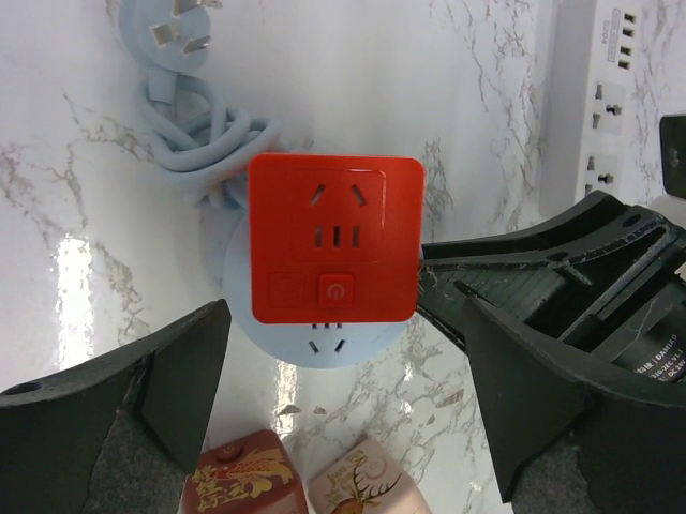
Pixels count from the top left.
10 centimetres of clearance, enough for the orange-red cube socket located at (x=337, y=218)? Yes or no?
Yes.
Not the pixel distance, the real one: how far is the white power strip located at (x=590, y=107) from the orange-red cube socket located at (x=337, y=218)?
Around 24.6 centimetres.
